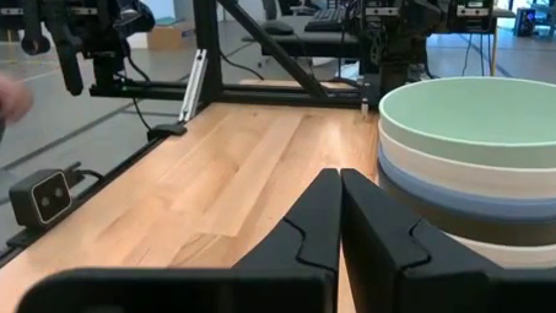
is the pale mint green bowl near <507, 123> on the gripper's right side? Yes.
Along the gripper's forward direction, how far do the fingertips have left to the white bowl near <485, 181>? 0.102 m or so.
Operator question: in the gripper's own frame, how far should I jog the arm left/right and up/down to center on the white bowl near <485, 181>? In the end effector's frame, pointing the fingers straight at the white bowl near <485, 181> calls for a shift of 0.090 m right and 0.057 m down.
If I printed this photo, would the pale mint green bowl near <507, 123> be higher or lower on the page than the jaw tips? The pale mint green bowl near <507, 123> is higher in the photo.
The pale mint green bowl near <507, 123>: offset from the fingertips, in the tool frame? It's 0.151 m right, 0.062 m down and 0.202 m forward in the gripper's frame.
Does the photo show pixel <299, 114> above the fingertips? Yes.
